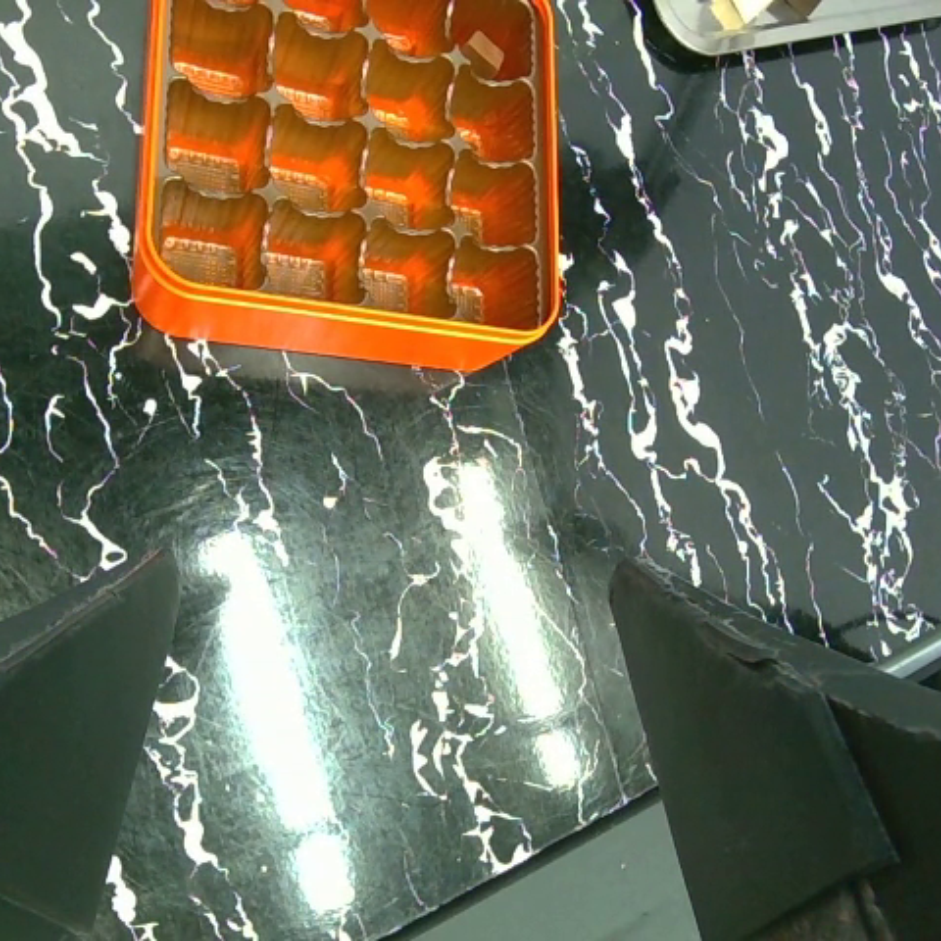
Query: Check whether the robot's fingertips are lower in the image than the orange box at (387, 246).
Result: Yes.
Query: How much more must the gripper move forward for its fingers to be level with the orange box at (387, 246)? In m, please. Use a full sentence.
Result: The approach depth from the fingertips to the orange box at (387, 246) is about 0.23 m.
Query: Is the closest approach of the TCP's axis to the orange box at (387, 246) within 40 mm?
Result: no
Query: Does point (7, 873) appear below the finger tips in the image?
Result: Yes.
